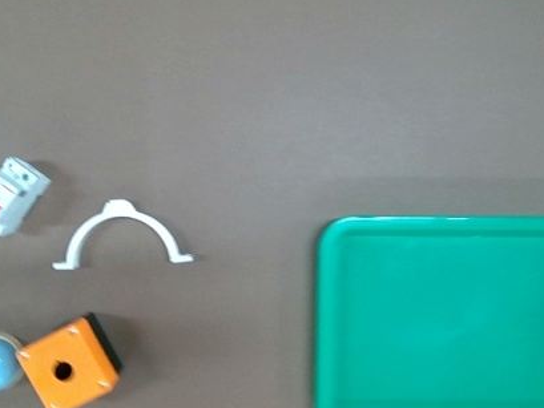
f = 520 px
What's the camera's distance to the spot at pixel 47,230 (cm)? 56.8 cm.
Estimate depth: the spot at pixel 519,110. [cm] 58.5 cm.
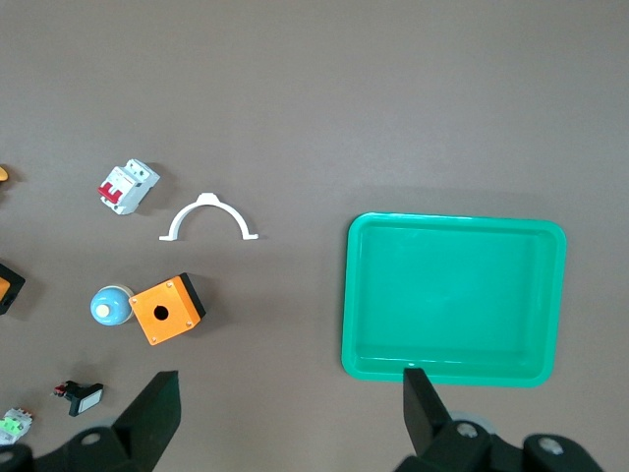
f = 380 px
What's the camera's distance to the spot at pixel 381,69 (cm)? 57.5 cm.
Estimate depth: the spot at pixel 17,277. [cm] 60.4 cm.
